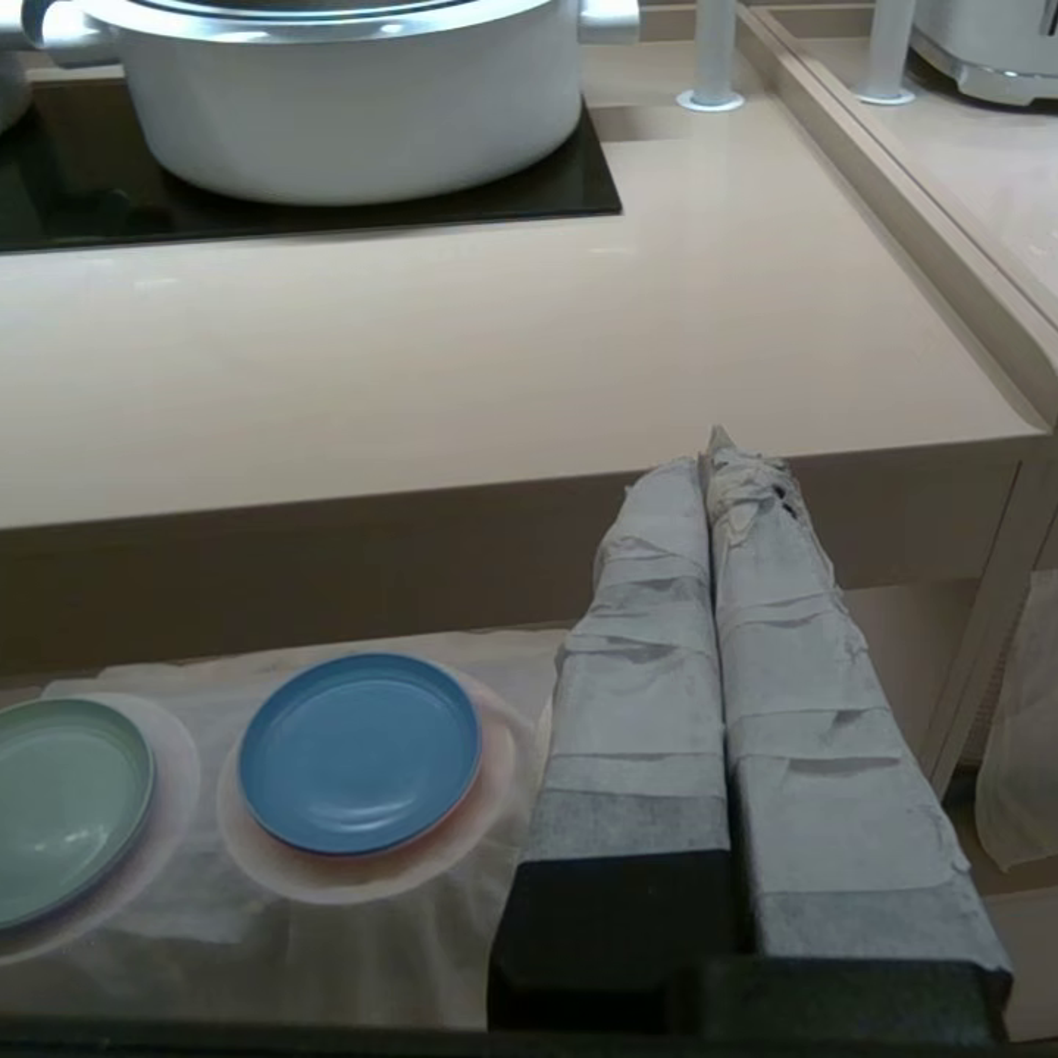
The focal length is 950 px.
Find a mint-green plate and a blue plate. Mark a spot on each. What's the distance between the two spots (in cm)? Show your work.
Mint-green plate: pixel (18, 810), depth ≈ 73.9 cm
Blue plate: pixel (359, 758), depth ≈ 77.2 cm
Difference across the image ≈ 26.3 cm
Depth difference = 77.2 - 73.9 = 3.3 cm
Total distance = sqrt(difference across the image^2 + depth difference^2) = sqrt(26.3^2 + 3.3^2) = 26.5 cm
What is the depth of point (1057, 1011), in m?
0.969
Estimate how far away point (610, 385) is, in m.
0.458
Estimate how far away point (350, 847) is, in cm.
70.4
